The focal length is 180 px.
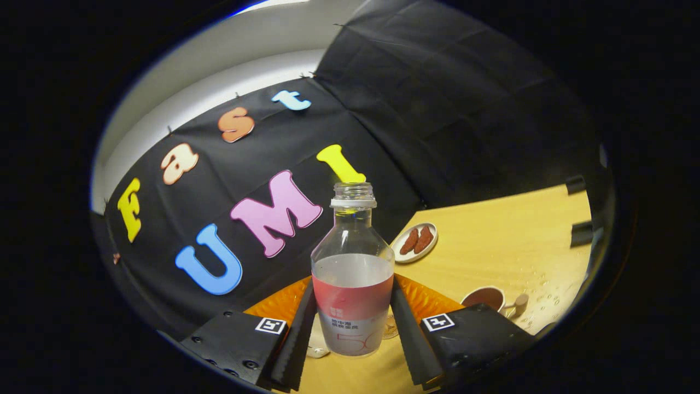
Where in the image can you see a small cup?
(484,298)

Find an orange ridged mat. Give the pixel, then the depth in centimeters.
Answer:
(429, 298), 9.6 centimeters

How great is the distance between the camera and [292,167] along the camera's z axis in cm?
80.7

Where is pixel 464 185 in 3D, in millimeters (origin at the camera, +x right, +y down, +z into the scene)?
(664, -129, 950)

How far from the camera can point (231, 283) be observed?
1.722ft

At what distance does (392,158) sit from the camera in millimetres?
1139

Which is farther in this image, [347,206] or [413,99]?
[413,99]

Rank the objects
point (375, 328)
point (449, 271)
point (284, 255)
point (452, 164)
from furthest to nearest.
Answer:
point (452, 164) → point (284, 255) → point (449, 271) → point (375, 328)

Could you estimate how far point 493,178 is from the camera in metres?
0.78

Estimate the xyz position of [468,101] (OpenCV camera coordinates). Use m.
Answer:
(0.568, -0.592, 0.618)

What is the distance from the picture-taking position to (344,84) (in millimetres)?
1006

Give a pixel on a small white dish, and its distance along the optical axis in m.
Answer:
[416, 240], 0.625 m

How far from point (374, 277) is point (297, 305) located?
2.16 inches

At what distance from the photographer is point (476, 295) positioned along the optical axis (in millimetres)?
182

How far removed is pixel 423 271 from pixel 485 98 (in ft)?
3.04

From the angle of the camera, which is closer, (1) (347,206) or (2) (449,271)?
(1) (347,206)

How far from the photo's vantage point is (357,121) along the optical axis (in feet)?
3.67

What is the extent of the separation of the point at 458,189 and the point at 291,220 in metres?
0.97

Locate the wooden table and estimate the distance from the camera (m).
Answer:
[503,246], 0.332 m

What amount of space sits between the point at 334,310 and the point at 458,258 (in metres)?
0.45

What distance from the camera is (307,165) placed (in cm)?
84.4
